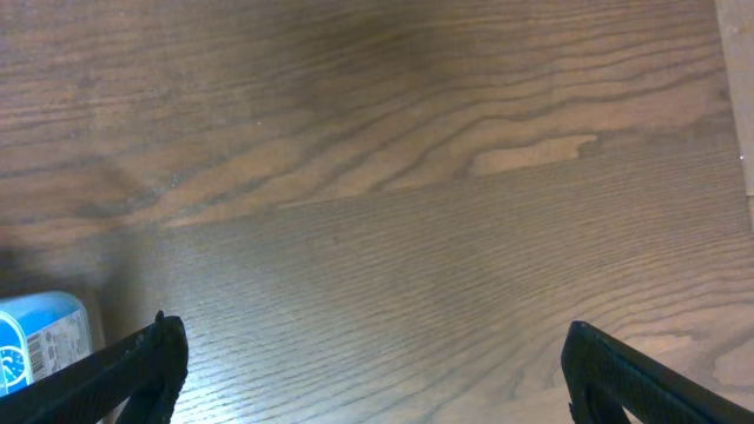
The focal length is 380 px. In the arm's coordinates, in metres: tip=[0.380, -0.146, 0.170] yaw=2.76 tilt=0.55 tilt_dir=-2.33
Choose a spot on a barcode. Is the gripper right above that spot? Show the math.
Barcode: at (37, 353)
Going straight down, the gripper lands at: (317, 279)
Error right in the picture ~ -0.146 m
Error up in the picture ~ -0.033 m
Picture right, in the arm's axes = (cos(yaw), sin(yaw)) = (cos(2.76), sin(2.76)) = (-0.928, 0.372)
Picture up, in the arm's axes = (-sin(yaw), cos(yaw)) = (-0.372, -0.928)
Move = error right * picture right + error up * picture up = -0.146 * (-0.928, 0.372) + (-0.033) * (-0.372, -0.928) = (0.148, -0.024) m
New position = tip + move = (0.380, -0.146) + (0.148, -0.024) = (0.528, -0.170) m
Distance to move = sqrt(0.148**2 + (-0.024)**2) = 0.150 m
Lined up (within 0.02 m)? 0.150 >= 0.02, so no
